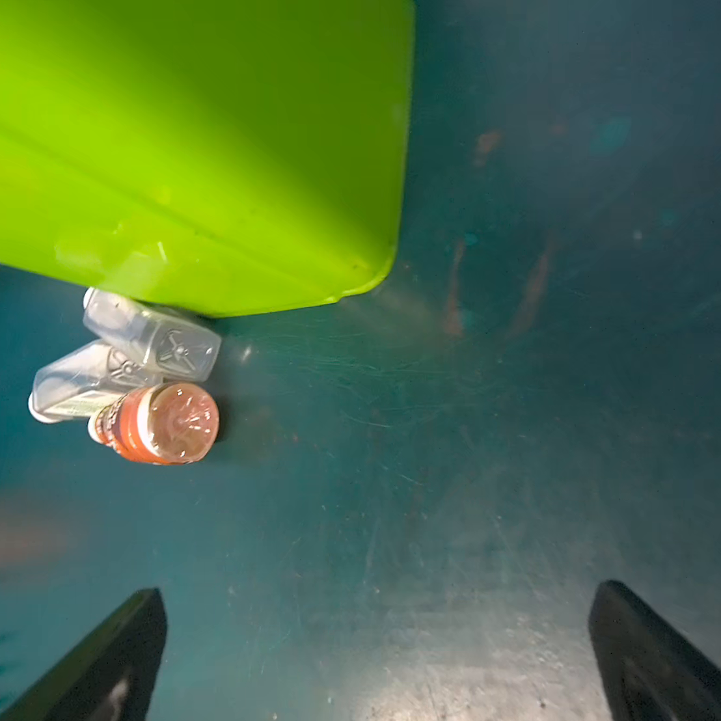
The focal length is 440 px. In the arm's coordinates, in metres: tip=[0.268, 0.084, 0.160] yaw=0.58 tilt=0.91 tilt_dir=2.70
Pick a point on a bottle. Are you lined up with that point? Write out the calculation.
Bottle: pixel (159, 424)
Spot straight below the gripper: (527, 540)
Gap right in the picture ≈ -0.233 m
Gap up in the picture ≈ 0.066 m
Picture right, in the arm's axes = (cos(yaw), sin(yaw)) = (cos(0.58), sin(0.58)) = (0.836, 0.548)
Picture up, in the arm's axes = (-sin(yaw), cos(yaw)) = (-0.548, 0.836)
Move = gap right × picture right + gap up × picture up = -0.233 × (0.836, 0.548) + 0.066 × (-0.548, 0.836) = (-0.231, -0.073) m
New position = tip + move = (0.268, 0.084) + (-0.231, -0.073) = (0.037, 0.011) m
Distance to move = √((-0.231)² + (-0.073)²) = 0.242 m
Lined up (within 0.02 m)? 0.242 ≥ 0.02, so no
